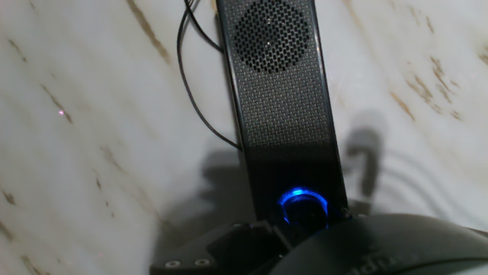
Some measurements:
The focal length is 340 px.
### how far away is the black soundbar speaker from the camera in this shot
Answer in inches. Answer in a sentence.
It's roughly 8.4 inches from the lens.

